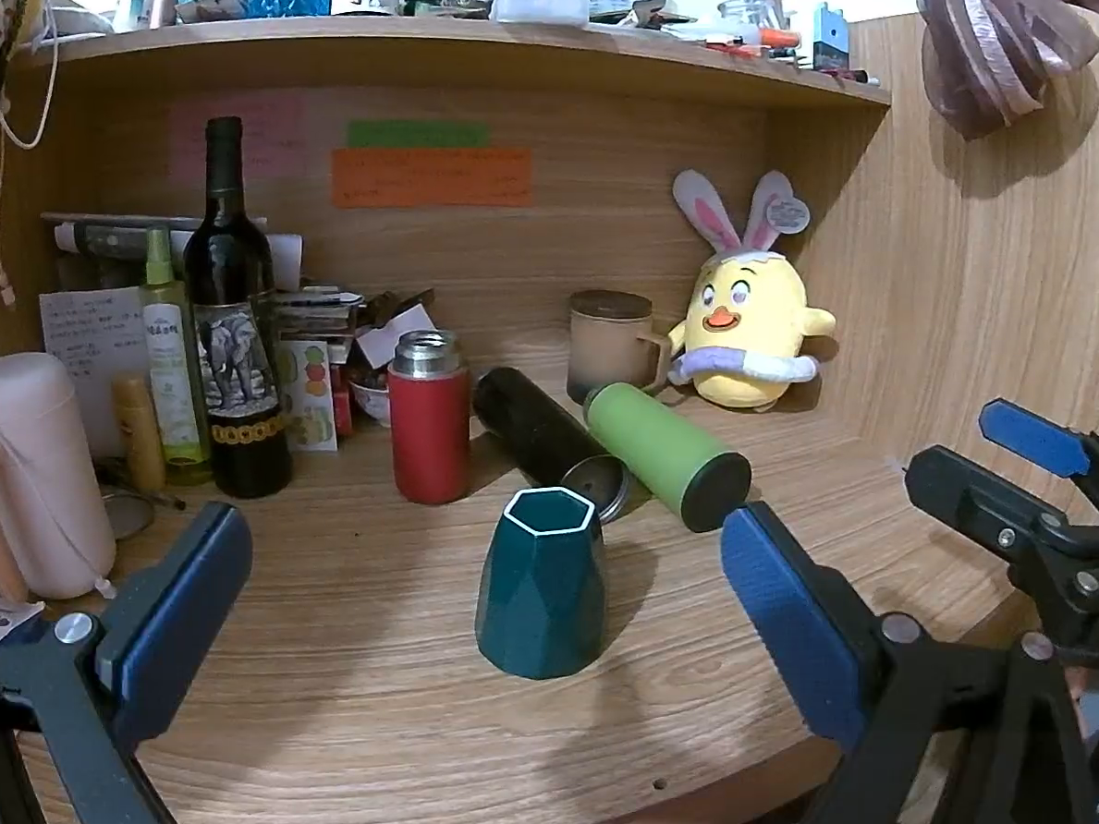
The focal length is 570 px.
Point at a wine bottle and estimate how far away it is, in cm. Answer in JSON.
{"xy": [228, 263], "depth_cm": 37.4}
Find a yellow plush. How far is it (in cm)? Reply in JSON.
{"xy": [737, 343], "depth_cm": 55.4}
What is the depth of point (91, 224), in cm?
37.1
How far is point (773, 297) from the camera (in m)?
0.547
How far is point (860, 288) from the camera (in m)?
0.511
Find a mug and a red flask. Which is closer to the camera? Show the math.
Mug: at (614, 343), depth ~ 57.2 cm
Red flask: at (429, 376), depth ~ 40.2 cm
Compare the depths: 40.2 < 57.2
Closer to the camera: red flask
